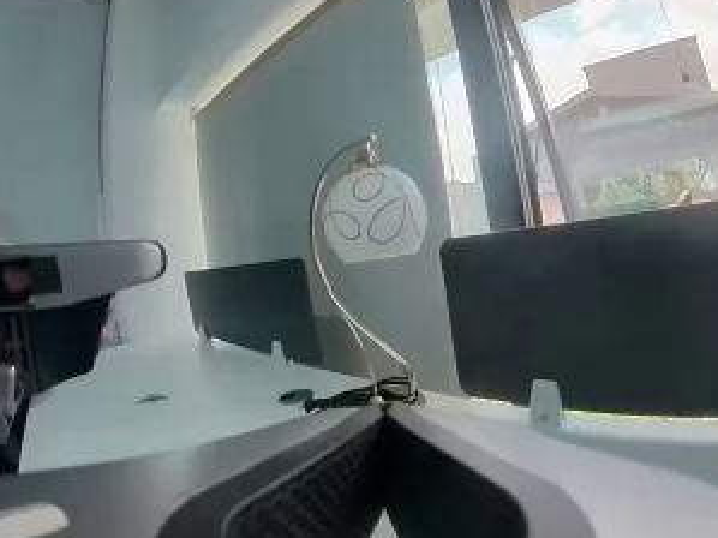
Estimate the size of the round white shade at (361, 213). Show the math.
True span ≈ 12.5 cm
Edge pixels: (322, 218), (427, 206)
Apparent span = √((427 - 322)² + (218 - 206)²) = 106 px
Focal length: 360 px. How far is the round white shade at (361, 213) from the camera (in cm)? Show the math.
Distance from the camera = focal length × true span / apparent span = 360 × 12.5 / 106 = 42.5 cm
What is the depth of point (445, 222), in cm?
72.2
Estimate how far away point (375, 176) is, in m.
0.418
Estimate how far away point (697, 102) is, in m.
0.556
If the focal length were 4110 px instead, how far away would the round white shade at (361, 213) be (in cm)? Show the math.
Distance from the camera = focal length × true span / apparent span = 4110 × 12.5 / 106 = 484.7 cm
